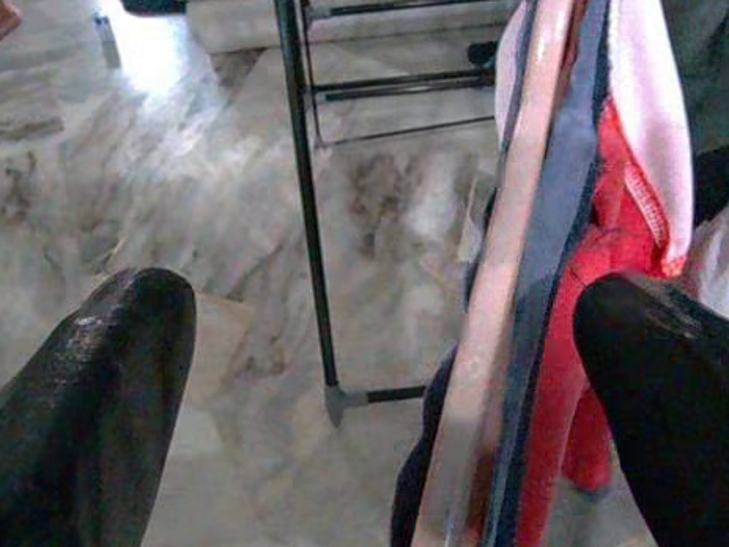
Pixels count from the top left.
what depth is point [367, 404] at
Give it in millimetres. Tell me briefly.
Around 854 millimeters.
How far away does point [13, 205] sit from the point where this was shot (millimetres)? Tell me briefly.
The depth is 1139 millimeters.
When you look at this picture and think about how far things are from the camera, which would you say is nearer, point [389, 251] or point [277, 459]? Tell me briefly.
Looks like point [277, 459].
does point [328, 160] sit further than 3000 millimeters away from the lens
no
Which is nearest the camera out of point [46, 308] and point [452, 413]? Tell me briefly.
Point [452, 413].
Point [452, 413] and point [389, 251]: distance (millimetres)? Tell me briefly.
939 millimeters
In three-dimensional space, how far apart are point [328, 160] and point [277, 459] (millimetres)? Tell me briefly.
The distance is about 574 millimeters.
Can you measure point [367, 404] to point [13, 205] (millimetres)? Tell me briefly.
That's roughly 765 millimeters.
